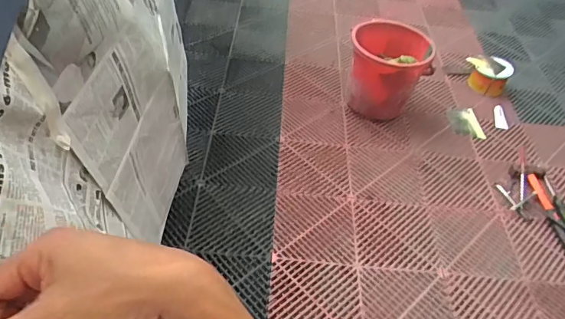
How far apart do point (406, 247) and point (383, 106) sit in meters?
0.481

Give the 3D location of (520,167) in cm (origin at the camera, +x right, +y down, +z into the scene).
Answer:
(73.0, 2.5, 133.0)

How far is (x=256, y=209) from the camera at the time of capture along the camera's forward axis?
3.583 ft

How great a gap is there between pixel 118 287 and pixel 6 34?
0.226m

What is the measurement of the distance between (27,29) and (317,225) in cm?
80.6

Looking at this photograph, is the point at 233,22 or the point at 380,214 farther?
the point at 233,22

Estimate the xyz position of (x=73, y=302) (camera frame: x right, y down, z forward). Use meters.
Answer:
(-0.113, 0.078, 0.235)

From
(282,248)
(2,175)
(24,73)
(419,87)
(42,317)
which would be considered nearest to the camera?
(42,317)

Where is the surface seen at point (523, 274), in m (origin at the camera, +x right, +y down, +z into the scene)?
(0.585, 0.280, 1.052)

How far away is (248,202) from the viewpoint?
3.634 ft

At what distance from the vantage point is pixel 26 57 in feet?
1.310

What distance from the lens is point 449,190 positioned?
1.226 meters

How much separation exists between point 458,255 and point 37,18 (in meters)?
0.990

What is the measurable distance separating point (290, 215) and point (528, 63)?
152.4 cm

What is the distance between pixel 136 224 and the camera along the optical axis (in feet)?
2.407

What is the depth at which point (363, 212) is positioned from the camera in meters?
1.122

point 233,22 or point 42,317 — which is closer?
point 42,317

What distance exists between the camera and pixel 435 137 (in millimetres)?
1392

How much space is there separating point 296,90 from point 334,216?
53.8 centimetres

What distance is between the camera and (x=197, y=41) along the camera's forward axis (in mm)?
1647

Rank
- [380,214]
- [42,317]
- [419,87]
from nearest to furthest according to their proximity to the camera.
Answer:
[42,317] < [380,214] < [419,87]

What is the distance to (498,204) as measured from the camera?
1.217 m

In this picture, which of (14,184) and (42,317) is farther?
(14,184)
